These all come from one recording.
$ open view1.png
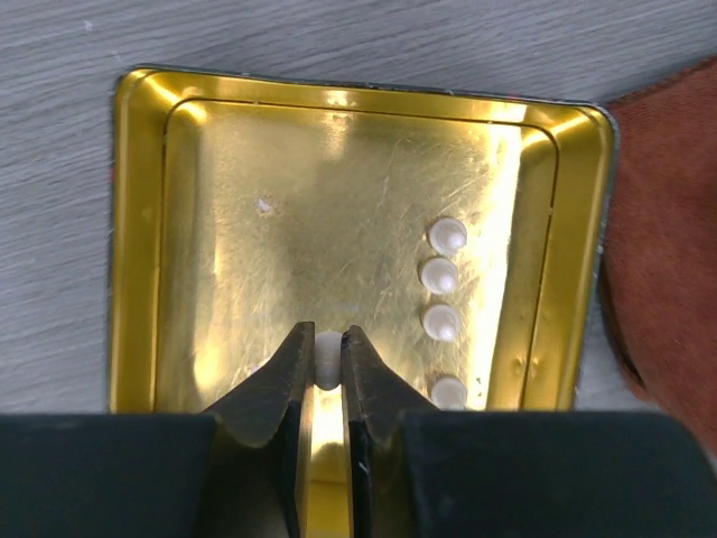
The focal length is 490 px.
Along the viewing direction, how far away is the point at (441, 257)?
21.5 centimeters, roughly.
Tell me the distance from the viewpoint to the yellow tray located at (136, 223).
It's 18.4 centimeters away.
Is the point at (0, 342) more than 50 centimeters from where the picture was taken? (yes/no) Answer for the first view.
no
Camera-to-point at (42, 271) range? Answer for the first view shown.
Its depth is about 22.0 centimeters.
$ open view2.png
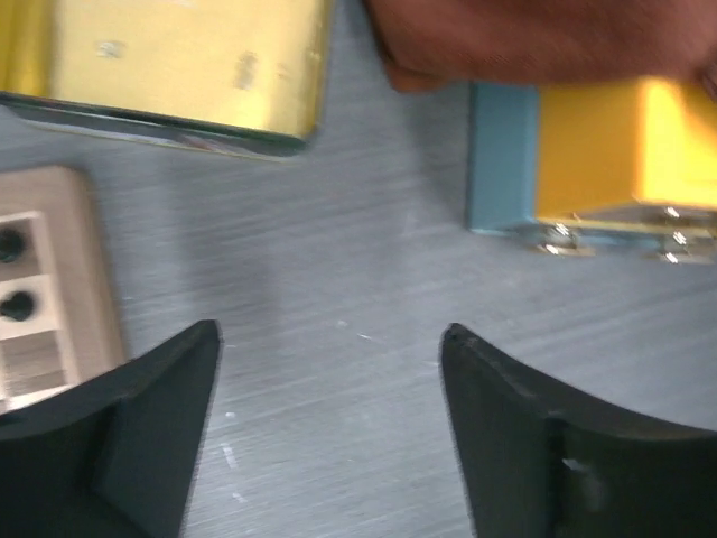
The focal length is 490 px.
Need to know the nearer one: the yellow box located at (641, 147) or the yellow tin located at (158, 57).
The yellow box is in front.
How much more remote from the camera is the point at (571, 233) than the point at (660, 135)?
by 9.7 centimeters
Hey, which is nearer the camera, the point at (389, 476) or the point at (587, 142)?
The point at (587, 142) is nearer the lens.
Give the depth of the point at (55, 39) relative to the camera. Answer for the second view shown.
Estimated at 26.6 centimeters.
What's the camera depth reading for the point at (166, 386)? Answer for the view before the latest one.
Roughly 22.1 centimeters from the viewpoint.
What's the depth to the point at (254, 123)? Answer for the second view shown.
The camera is 29.0 centimeters from the point at (254, 123).
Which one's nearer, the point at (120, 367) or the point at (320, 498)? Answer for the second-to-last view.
Should be the point at (120, 367).
